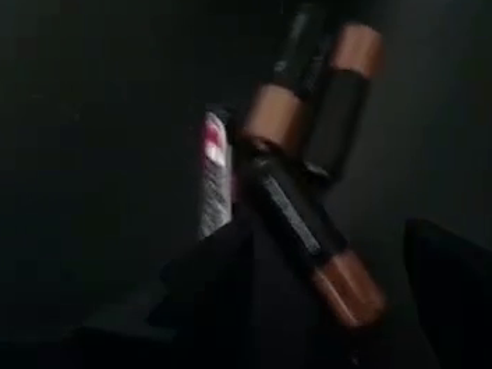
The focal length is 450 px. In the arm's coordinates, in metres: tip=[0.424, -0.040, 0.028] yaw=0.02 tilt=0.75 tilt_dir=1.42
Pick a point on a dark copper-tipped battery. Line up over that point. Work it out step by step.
Dark copper-tipped battery: at (312, 242)
Going straight down, the gripper lands at: (318, 244)
Error right in the image ≈ -0.002 m
Error up in the image ≈ 0.000 m
Image right, in the arm's axes = (cos(yaw), sin(yaw)) = (cos(0.02), sin(0.02)) = (1.000, 0.020)
Image up, in the arm's axes = (-sin(yaw), cos(yaw)) = (-0.020, 1.000)
Move = error right × image right + error up × image up = -0.002 × (1.000, 0.020) + 0.000 × (-0.020, 1.000) = (-0.002, 0.000) m
Goal = tip + move = (0.424, -0.040) + (-0.002, 0.000) = (0.422, -0.040) m
Distance to move = √((-0.002)² + 0.000²) = 0.002 m
Lined up before moving (within 0.02 m)? 0.002 < 0.02, so yes
